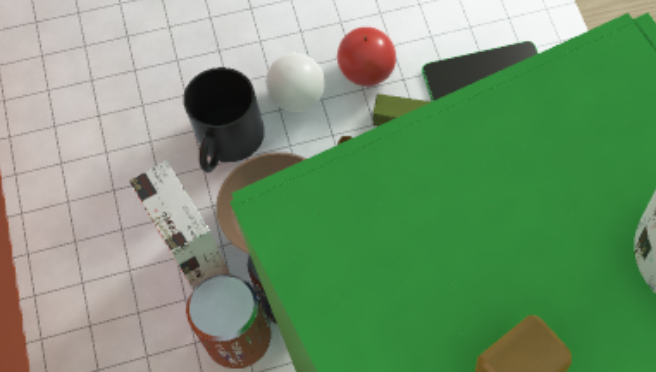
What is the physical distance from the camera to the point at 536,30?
1.289 m

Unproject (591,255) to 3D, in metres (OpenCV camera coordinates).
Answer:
(0.172, 0.045, 0.621)

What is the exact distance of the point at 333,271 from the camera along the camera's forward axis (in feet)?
2.068

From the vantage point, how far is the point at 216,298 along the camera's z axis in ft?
3.392

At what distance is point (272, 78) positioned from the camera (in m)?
1.209

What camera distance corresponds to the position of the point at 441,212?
0.643 meters

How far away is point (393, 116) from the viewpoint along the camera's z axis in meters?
1.212

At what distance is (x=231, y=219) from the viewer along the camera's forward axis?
1.176 metres

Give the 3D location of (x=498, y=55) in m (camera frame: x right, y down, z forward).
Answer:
(0.223, -0.171, 1.265)

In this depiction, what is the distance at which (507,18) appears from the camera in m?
1.301

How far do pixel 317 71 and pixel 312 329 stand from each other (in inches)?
25.35

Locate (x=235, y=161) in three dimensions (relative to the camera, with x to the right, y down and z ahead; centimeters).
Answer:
(-11.3, -3.0, 123.0)

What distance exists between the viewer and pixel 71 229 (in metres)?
1.206
